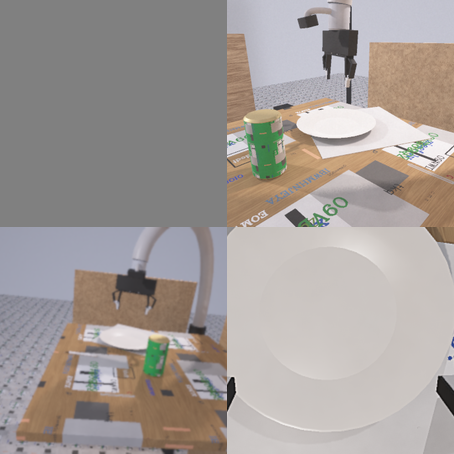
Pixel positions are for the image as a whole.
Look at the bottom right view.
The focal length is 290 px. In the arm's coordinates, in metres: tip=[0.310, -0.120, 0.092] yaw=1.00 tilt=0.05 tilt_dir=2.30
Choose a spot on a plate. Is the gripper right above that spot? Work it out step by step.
Plate: at (328, 308)
Going straight down, the gripper lands at: (324, 319)
Gap right in the image ≈ 0.004 m
Gap up in the image ≈ 0.010 m
Image right, in the arm's axes = (cos(yaw), sin(yaw)) = (cos(1.00), sin(1.00)) = (0.540, 0.841)
Image up, in the arm's axes = (-sin(yaw), cos(yaw)) = (-0.841, 0.540)
Move = gap right · image right + gap up · image up = 0.004 · (0.540, 0.841) + 0.010 · (-0.841, 0.540) = (-0.006, 0.009) m
Target = tip + move = (0.310, -0.120) + (-0.006, 0.009) = (0.304, -0.111) m
Length of the move = √((-0.006)² + 0.009²) = 0.011 m
Lined up (within 0.02 m)? 0.011 < 0.02, so yes
